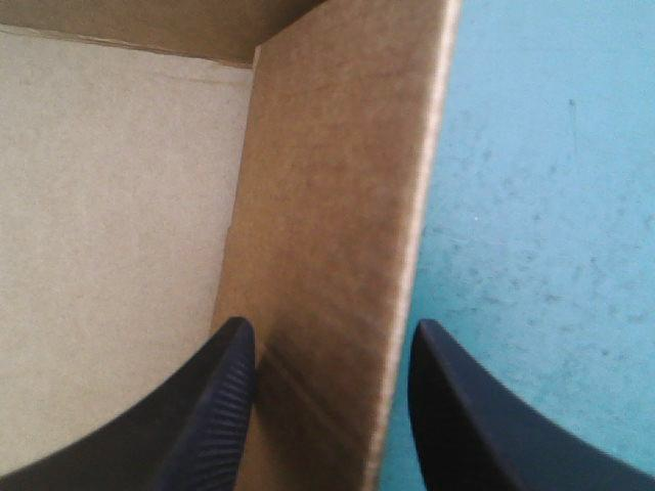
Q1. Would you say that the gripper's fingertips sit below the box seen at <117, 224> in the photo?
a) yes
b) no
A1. a) yes

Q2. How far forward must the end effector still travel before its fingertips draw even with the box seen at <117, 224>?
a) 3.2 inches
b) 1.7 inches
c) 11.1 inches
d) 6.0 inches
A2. a) 3.2 inches

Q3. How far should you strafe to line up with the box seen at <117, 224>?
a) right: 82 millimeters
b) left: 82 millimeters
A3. b) left: 82 millimeters

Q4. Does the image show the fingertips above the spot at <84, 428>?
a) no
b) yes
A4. b) yes

